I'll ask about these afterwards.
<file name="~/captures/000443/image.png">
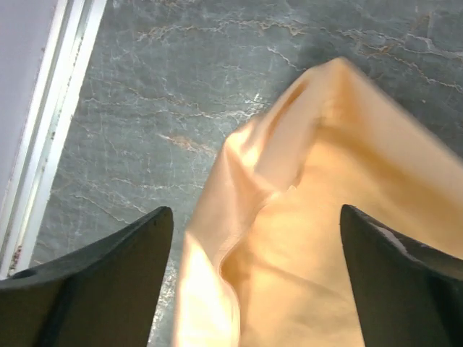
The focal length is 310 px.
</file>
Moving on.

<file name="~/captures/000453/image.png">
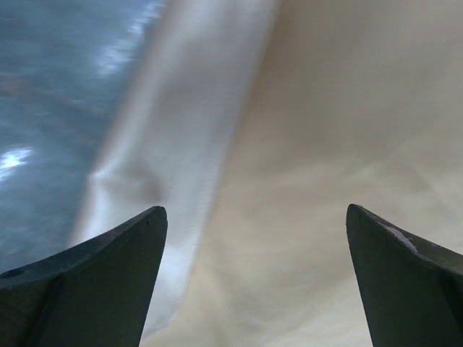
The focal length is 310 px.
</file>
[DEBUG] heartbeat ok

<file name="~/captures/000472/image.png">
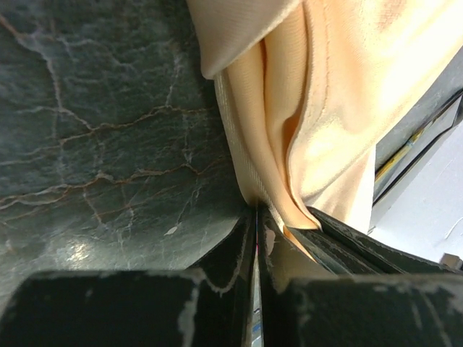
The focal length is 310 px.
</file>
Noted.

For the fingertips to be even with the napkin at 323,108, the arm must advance 0.5 cm.
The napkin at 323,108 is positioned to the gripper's right.
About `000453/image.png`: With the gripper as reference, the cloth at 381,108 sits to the right.
